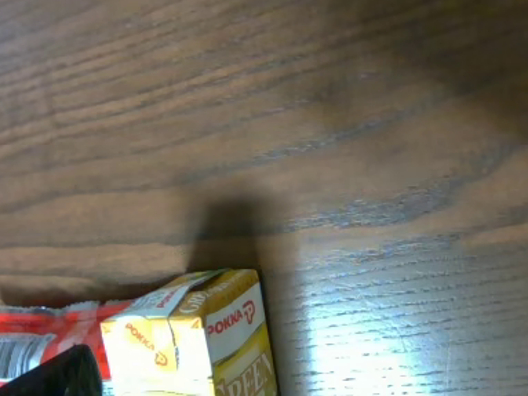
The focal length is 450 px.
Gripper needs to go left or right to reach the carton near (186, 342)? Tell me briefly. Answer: Aligning the TCP with the carton near (186, 342) requires a shift to the left.
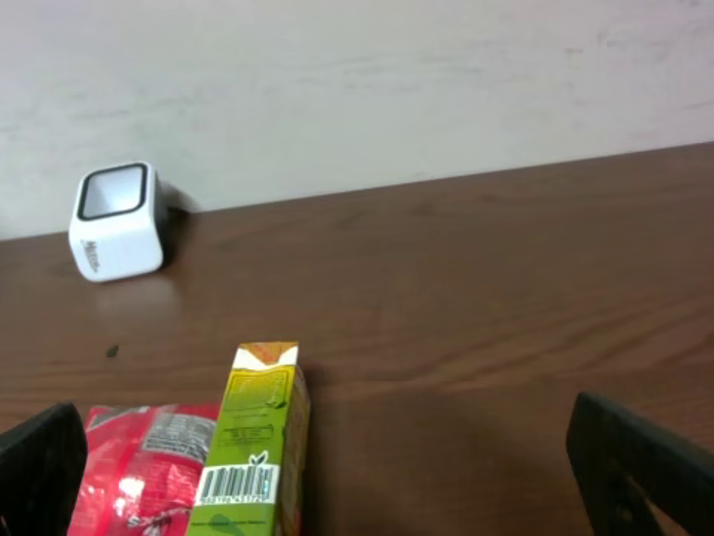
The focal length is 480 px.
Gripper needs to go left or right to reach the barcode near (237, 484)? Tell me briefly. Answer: Aligning the TCP with the barcode near (237, 484) requires a shift to the left.
